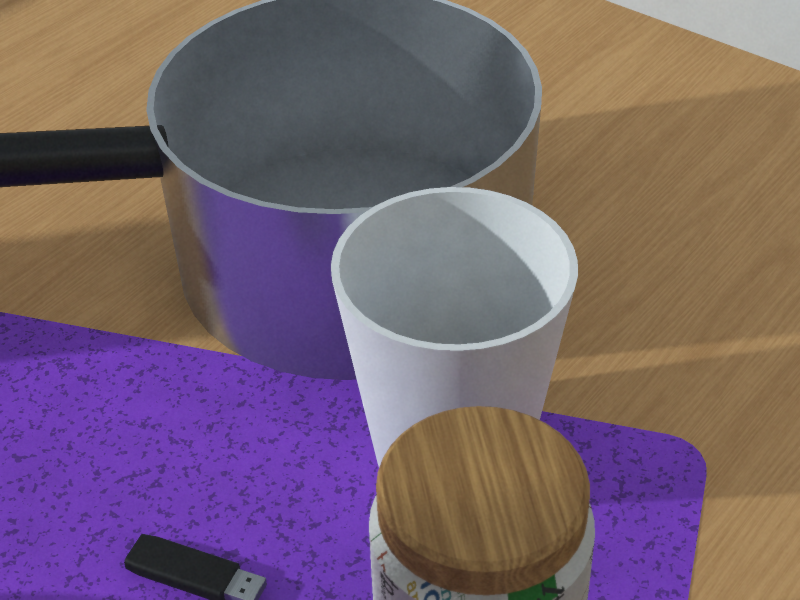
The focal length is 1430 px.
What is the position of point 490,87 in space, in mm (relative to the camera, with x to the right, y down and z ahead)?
(43, -100, 670)

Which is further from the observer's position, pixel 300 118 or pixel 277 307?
pixel 300 118

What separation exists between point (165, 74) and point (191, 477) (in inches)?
7.09

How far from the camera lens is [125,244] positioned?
689 mm

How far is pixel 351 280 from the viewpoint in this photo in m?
0.536

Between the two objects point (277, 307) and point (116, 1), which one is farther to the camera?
point (116, 1)

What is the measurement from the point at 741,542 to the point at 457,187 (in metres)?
0.176

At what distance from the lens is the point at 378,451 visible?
0.564m

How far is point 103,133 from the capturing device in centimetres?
58.9

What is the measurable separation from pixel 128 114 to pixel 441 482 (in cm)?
41.5

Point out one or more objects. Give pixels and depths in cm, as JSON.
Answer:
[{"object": "cup", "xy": [452, 296], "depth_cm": 57.6}, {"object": "jar", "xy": [481, 511], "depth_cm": 40.9}]

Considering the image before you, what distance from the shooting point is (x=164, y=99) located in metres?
0.632

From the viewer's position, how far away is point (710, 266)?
66.9 cm

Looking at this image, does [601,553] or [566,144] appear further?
[566,144]

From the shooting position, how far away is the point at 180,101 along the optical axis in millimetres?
651

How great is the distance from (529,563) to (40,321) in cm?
32.8

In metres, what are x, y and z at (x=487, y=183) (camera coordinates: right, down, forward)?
(0.035, -0.047, 0.573)

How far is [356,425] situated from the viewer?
59.9 cm
